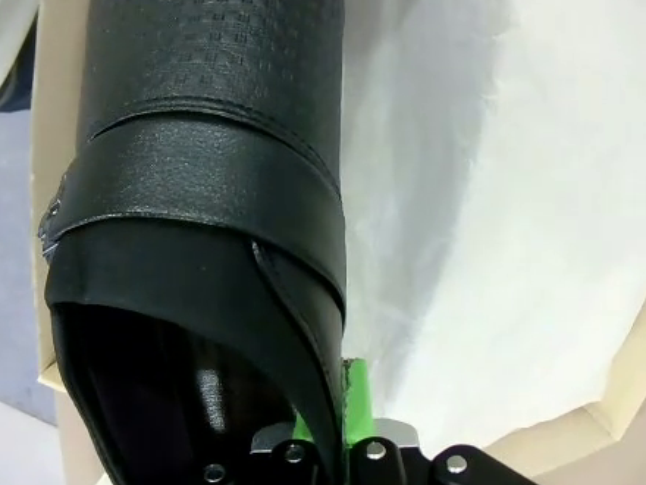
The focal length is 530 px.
Compute the depth of the shoe at (x=210, y=83) in camera coordinates. (in cm) Roughly is fine. -> 10
Using depth, how far is the shoe at (x=210, y=83) from point (x=165, y=209) (cm)? Roughly is fine. -> 3
When you look at this photo, can you tell me which of the two, point (x=496, y=331) or point (x=103, y=25), is positioned farther away from the camera that took it? -> point (x=496, y=331)
Can you tell how far point (x=165, y=209) is from the camera (cm)? Roughly is fine. -> 9
Q: distance between point (x=103, y=25) and point (x=496, y=331) (cm)? Roughly is fine. -> 24
What distance separates point (x=297, y=22) from point (x=150, y=102) (cm)? Roughly is fine. -> 4
How far off is point (x=389, y=459) from whoever took this picture (cm)? Roughly is fine. -> 10
